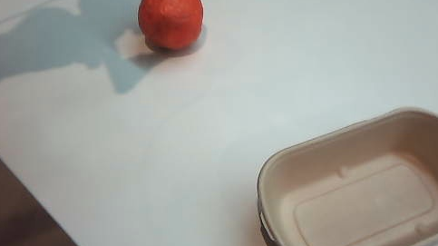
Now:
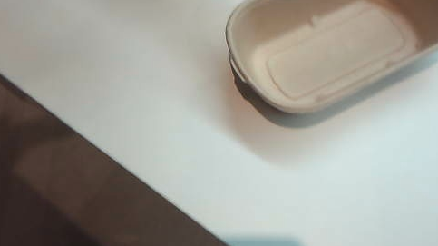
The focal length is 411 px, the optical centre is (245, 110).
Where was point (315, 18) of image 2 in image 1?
[344, 169]
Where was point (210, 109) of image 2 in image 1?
out of view
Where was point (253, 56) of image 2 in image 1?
[281, 205]
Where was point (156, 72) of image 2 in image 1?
[182, 211]
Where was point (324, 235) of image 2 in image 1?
out of view
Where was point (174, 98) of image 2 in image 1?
[198, 242]
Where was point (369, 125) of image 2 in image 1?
out of view
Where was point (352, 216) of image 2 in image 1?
out of view
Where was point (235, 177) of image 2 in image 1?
out of view
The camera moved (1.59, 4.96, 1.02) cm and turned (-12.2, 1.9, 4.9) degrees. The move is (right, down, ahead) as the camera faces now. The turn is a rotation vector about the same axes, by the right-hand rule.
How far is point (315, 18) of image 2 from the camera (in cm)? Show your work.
Same point in image 1: (344, 169)
Lens distortion: small
Corrected for the turn = (344, 169) rotated by (12.2, -1.9, -4.9) degrees = (330, 73)
Disparity in y = 73 - 18 = 55 px
Pixels from centre = 73 - 110 = -37 px
Depth = (focal length * move down - pixels from centre * move ahead) / disparity = (411 * 4.96 - (-37) * 1.02) / 55 = (2038.56 - (-37.74)) / 55 = 2076.3 / 55 = 37.8 cm
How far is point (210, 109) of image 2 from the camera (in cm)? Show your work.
Same point in image 1: out of view, so can't triangulate
Depth: about 35.3 cm
